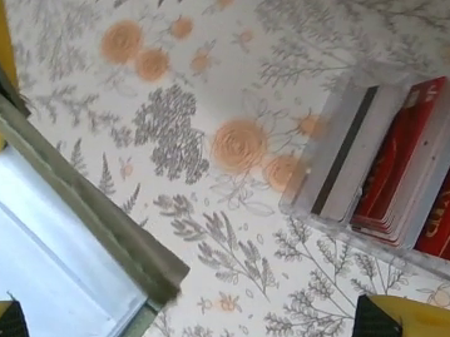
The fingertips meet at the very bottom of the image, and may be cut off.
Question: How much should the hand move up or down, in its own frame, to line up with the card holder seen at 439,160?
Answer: The TCP, moving up or down in the gripper frame to center on the card holder seen at 439,160, needs to go 1.8 in down.

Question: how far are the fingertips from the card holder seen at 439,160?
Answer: The Euclidean distance from the gripper fingertips to the card holder seen at 439,160 is 8.0 in.

